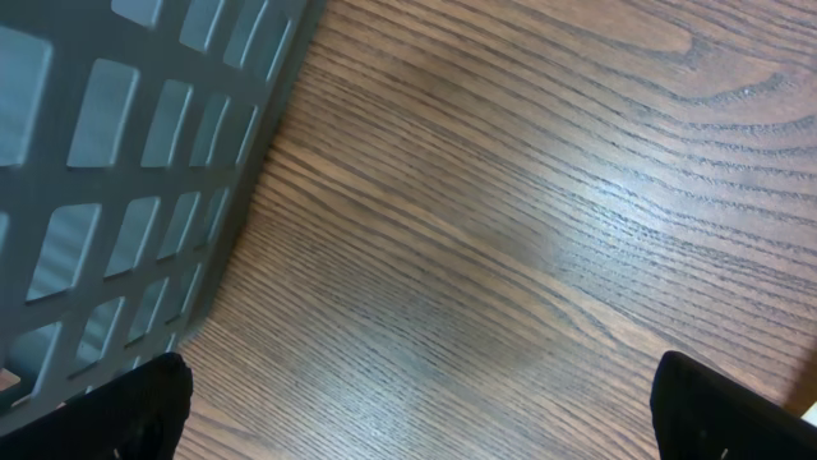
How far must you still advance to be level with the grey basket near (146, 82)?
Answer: 5.8 cm
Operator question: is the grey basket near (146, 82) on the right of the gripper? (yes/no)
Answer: no
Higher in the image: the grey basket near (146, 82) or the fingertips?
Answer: the grey basket near (146, 82)
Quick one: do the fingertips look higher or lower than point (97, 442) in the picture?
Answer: higher
